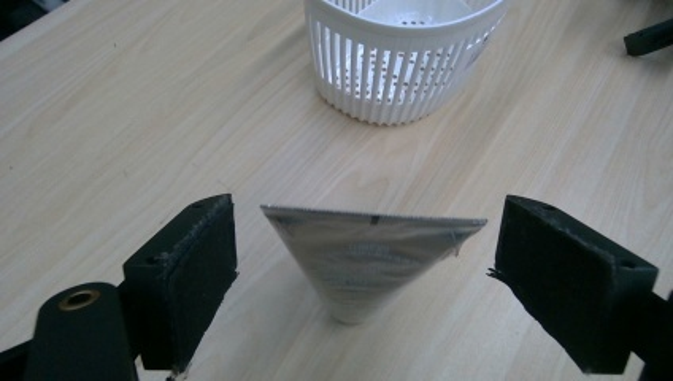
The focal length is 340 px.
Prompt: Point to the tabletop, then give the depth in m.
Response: (119, 119), 0.281 m

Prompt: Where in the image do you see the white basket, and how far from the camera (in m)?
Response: (405, 54), 0.202 m

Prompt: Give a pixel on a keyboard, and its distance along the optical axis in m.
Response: I can't answer that: there isn't a keyboard in the photo.

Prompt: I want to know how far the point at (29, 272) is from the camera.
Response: It's roughly 0.227 m from the lens.

